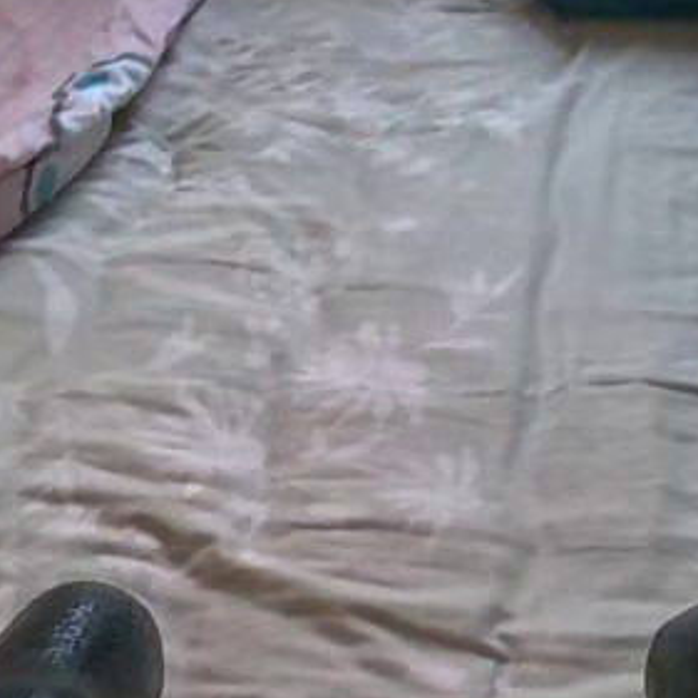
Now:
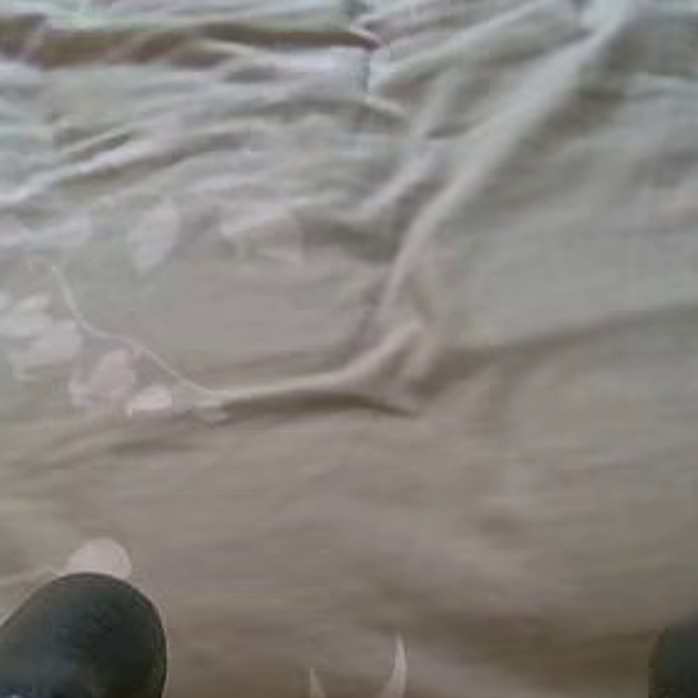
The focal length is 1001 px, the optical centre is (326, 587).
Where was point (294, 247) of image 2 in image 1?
out of view
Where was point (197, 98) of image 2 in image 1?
[328, 674]
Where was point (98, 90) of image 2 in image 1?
[242, 634]
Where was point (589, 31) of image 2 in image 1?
out of view
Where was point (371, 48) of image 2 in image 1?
[501, 670]
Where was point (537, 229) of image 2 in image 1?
out of view
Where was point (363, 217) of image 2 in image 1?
out of view
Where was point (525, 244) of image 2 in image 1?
out of view
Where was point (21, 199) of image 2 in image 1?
out of view
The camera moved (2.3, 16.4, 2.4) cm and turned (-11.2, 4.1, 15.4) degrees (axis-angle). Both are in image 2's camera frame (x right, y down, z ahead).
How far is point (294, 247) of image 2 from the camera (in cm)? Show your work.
Match in image 1: out of view, so can't triangulate
Depth ≈ 37.4 cm
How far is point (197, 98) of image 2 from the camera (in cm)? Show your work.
Match in image 1: (328, 674)
Lens distortion: small
With the camera's turn undone = (328, 674) rotated by (11.2, -4.1, -15.4) degrees = (254, 486)
Shift in y = 486 - 98 = 388 px
Pixels from centre = 486 - 587 = -101 px
Depth = (focal length * move down - pixels from centre * move ahead) / shift = (1001 * 16.4 - (-101) * 2.4) / 388 = (16416.4 - (-242.4)) / 388 = 16658.8 / 388 = 42.9 cm
